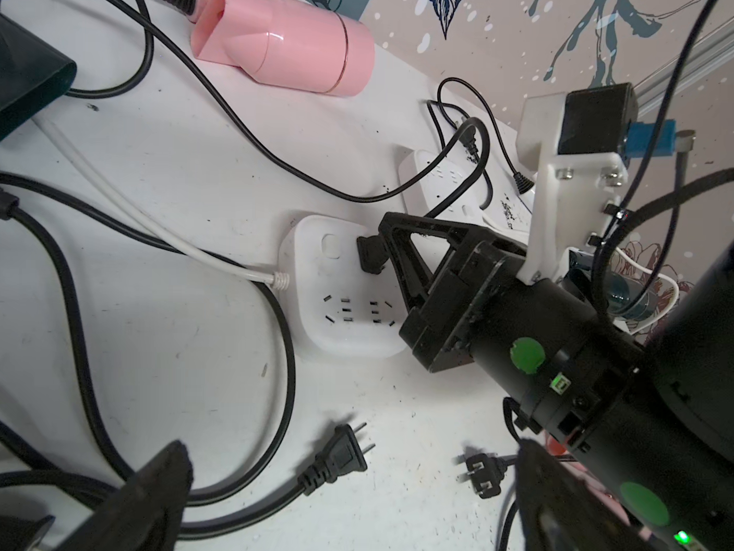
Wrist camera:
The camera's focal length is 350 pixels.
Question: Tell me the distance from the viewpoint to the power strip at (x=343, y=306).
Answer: 24.0 cm

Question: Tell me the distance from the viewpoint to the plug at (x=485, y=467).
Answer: 27.4 cm

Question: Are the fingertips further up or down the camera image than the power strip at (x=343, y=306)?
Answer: down

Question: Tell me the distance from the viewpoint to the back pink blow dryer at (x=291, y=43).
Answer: 28.9 cm

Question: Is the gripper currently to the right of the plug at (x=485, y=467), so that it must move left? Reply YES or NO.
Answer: NO

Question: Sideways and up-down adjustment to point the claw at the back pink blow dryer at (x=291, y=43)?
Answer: left 4.8 cm, then up 10.4 cm

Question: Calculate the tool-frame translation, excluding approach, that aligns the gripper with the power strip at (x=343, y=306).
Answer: left 0.4 cm, then down 4.8 cm

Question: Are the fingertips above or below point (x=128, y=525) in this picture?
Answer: above

